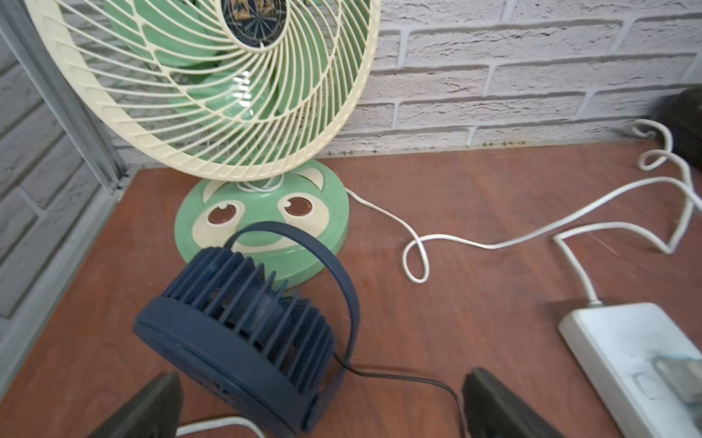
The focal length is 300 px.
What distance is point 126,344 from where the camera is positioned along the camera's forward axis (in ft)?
0.879

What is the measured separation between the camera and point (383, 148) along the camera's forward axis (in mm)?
503

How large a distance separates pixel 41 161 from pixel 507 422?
0.515 m

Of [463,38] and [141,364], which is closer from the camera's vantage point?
[141,364]

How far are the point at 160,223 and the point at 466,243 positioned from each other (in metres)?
0.375

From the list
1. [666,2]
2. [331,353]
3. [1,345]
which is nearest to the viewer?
[331,353]

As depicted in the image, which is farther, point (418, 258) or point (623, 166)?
point (623, 166)

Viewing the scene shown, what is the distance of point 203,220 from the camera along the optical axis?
333 millimetres

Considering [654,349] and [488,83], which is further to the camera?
[488,83]

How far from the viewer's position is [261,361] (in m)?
0.157

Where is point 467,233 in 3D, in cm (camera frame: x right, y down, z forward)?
(13.7, 1.5, 37.1)

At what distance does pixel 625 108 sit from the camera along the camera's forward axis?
1.616ft

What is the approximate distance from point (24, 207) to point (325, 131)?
371 millimetres

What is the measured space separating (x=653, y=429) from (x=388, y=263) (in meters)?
0.218

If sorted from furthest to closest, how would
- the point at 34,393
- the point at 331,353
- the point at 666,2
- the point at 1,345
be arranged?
the point at 666,2 → the point at 1,345 → the point at 34,393 → the point at 331,353

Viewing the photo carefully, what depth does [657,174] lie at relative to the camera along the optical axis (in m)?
0.454

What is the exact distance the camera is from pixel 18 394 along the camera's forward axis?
23.6 centimetres

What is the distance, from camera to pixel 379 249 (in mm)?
349

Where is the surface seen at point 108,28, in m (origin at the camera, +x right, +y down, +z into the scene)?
(-0.160, -0.118, 0.180)

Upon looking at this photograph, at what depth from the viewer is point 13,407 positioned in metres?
0.230

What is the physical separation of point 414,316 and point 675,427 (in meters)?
0.181

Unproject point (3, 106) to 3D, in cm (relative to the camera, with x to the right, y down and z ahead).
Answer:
(-38.8, -11.8, 29.6)

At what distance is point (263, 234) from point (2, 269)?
0.934 ft
